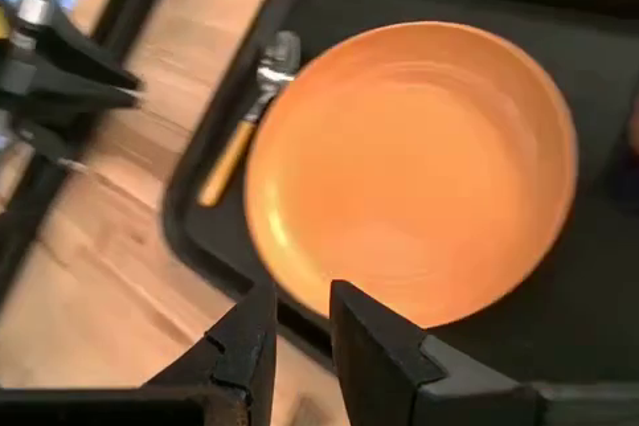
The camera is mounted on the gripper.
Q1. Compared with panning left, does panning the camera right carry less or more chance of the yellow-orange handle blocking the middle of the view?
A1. less

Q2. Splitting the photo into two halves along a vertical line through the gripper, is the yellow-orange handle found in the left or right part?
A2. left

